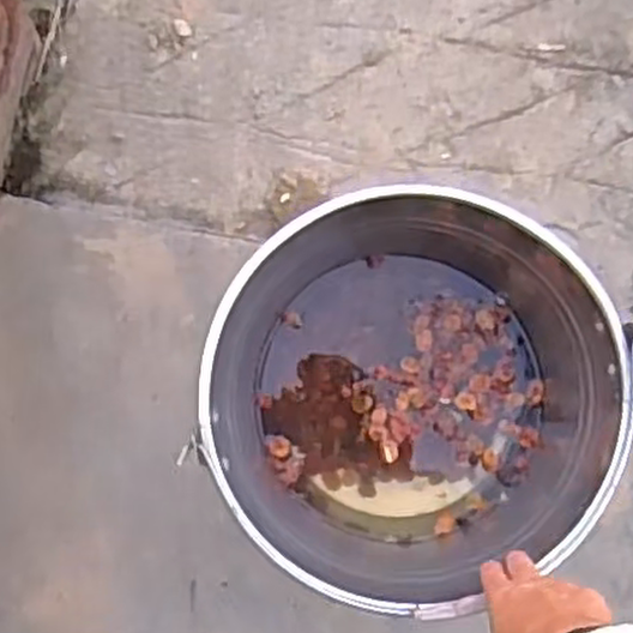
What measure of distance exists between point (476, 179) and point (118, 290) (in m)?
0.436

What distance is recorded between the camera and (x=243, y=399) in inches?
30.69

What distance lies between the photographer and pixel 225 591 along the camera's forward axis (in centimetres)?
94.1

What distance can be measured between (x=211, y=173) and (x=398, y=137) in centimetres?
22.5

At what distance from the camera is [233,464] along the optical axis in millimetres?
707

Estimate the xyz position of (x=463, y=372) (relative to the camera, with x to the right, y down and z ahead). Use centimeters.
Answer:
(13.7, 5.2, 82.3)

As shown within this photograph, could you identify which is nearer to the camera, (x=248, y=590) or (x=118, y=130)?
(x=248, y=590)

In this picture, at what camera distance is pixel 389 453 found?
32.04 inches

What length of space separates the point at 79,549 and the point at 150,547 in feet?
0.250

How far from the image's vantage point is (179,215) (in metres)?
1.020

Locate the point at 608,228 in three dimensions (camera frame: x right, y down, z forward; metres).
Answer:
(0.348, -0.105, 1.046)

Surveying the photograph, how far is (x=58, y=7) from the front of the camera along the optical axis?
1.081 meters

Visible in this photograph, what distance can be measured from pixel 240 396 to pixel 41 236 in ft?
1.149

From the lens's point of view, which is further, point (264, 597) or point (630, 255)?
point (630, 255)

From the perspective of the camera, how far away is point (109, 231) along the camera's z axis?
97.8cm

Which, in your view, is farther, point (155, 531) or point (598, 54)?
point (598, 54)

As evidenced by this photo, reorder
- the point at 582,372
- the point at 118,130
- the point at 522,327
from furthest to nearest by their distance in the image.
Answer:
the point at 118,130
the point at 522,327
the point at 582,372

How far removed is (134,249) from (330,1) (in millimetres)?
387

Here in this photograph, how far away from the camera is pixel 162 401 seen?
0.966 m

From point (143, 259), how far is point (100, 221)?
65 millimetres

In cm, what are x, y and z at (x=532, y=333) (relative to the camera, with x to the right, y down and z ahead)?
(20.2, 1.6, 82.1)

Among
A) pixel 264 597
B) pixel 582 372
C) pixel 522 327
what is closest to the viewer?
pixel 582 372

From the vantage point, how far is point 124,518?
95.9 cm
